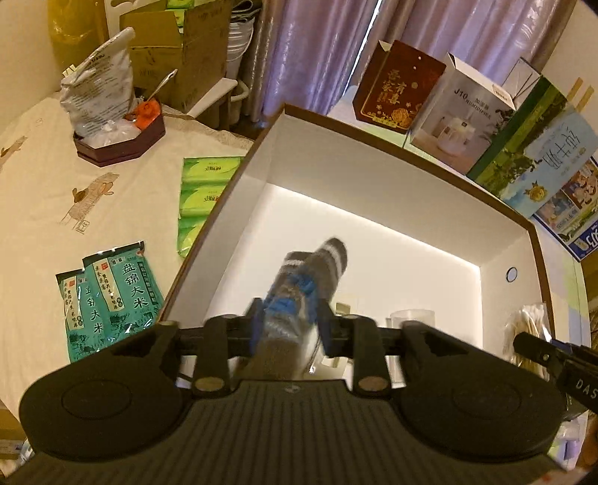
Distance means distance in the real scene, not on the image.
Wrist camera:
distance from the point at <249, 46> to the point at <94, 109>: 921 millimeters.
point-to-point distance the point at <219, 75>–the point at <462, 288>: 1180 millimeters.
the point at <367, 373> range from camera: 64 millimeters.
